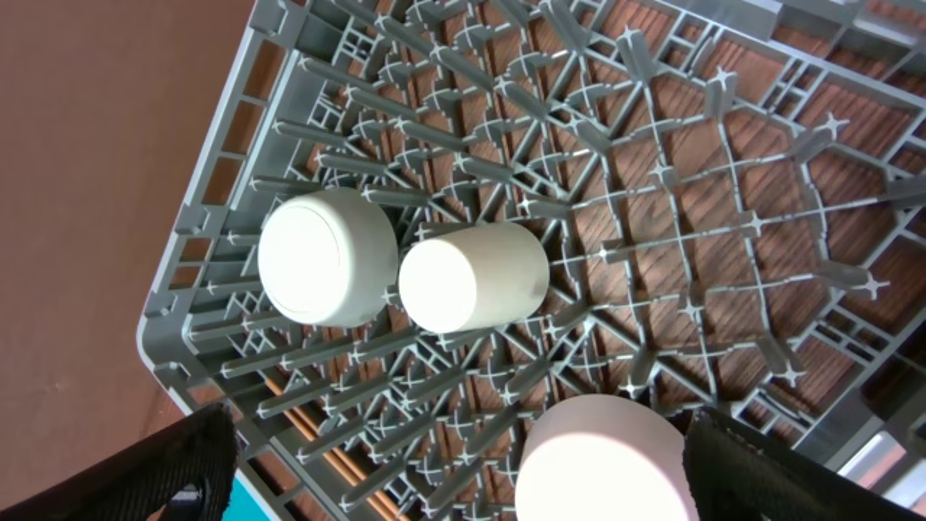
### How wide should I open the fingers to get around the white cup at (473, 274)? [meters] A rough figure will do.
0.06 meters.

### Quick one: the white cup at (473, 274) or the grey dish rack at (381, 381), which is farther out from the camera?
The grey dish rack.

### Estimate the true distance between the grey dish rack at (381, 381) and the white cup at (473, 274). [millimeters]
195 millimeters.

